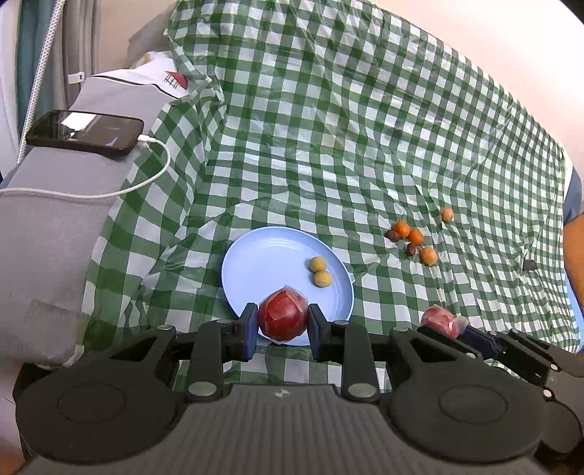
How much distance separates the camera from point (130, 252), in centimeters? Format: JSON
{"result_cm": 25.2}
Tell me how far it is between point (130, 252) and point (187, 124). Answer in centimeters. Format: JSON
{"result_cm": 27.3}
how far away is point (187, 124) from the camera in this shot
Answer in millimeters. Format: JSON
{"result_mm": 419}
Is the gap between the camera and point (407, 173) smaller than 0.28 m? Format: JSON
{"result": false}
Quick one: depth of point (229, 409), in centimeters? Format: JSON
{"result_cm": 5.2}
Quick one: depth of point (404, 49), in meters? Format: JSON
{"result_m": 0.523}
